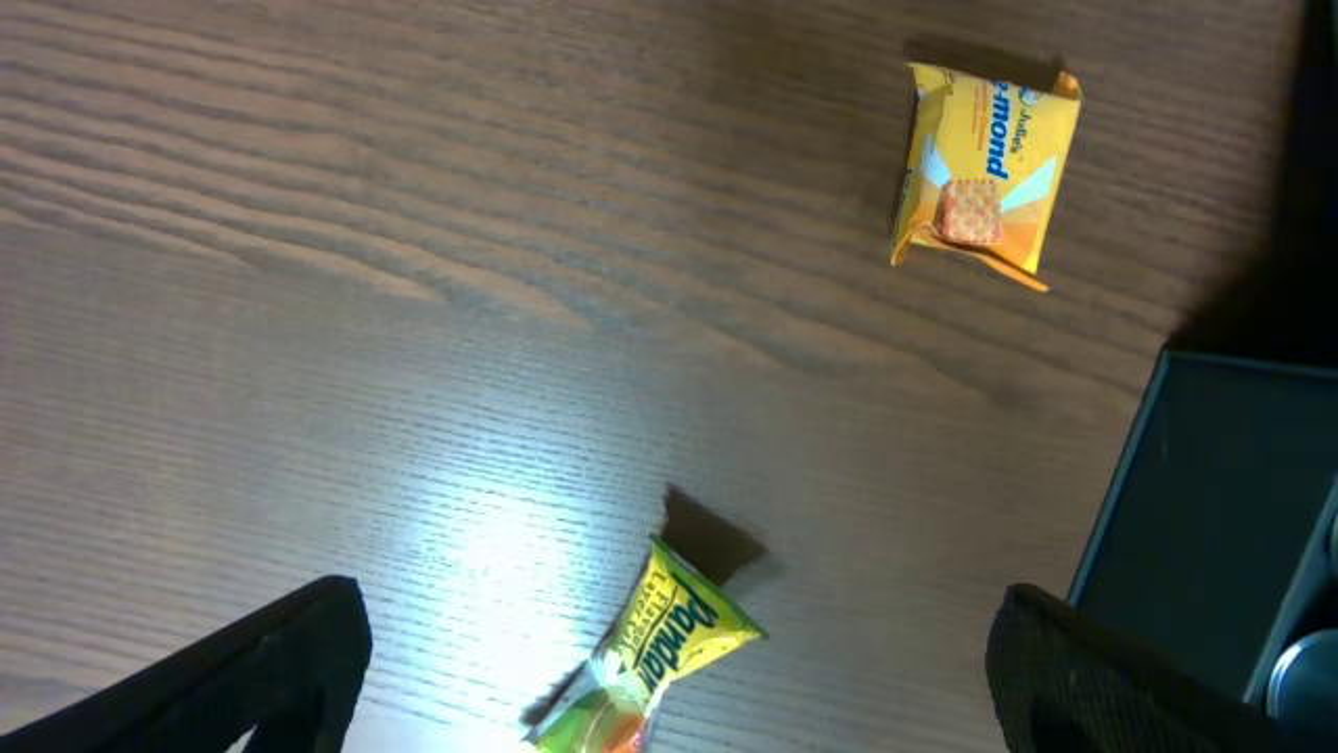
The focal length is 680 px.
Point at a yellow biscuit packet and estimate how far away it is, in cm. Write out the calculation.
Position in the image: (996, 126)
Endpoints: (977, 257), (996, 83)
Apparent size = sqrt((996 - 977)**2 + (257 - 83)**2) = 175 px
Actual size ~ 5.9 cm
Depth = focal length * actual size / apparent size = 680 * 5.9 / 175 = 22.9 cm
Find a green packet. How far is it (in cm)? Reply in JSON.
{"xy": [684, 626], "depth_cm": 24.7}
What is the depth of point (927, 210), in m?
0.234
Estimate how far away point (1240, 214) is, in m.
0.262
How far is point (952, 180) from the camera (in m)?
0.231
